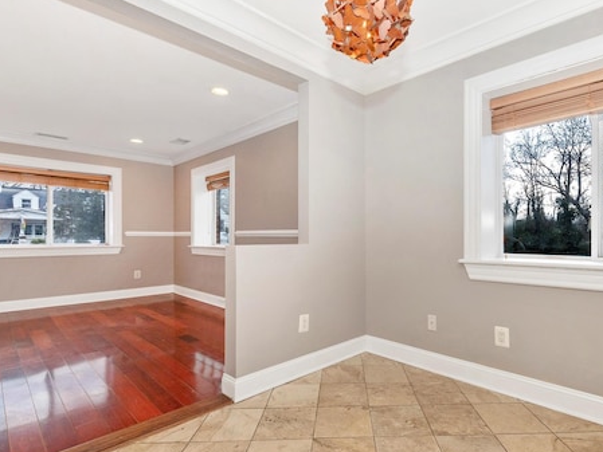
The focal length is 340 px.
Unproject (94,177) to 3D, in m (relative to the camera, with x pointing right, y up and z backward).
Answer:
(-3.04, 0.72, -5.64)

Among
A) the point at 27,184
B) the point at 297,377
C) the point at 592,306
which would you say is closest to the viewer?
the point at 592,306

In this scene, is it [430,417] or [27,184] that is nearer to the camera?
[430,417]

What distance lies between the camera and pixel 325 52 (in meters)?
2.55

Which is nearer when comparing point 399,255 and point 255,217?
point 399,255

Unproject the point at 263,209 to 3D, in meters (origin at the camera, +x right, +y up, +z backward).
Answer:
(-0.40, 0.19, -4.12)

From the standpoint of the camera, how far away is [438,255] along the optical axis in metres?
2.37

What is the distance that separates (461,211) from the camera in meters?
2.22

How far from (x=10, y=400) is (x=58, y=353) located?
91 cm

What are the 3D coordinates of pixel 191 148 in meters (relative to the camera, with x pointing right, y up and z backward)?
(-1.62, 1.19, -5.51)

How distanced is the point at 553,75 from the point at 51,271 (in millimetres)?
6224

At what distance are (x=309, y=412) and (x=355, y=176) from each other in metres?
1.80

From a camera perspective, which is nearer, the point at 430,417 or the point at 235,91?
the point at 430,417

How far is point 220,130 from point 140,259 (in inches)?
107

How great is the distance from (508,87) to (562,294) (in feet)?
4.47

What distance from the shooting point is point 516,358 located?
194 cm

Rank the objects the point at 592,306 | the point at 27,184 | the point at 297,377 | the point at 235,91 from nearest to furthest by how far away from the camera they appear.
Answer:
1. the point at 592,306
2. the point at 297,377
3. the point at 235,91
4. the point at 27,184

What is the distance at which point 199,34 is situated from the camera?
82.9 inches

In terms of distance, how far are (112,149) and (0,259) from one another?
2.00 m

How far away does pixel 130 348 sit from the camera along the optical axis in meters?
3.32

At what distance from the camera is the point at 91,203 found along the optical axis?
577 centimetres

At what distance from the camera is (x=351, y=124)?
2822 millimetres

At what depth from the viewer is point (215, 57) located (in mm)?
2285
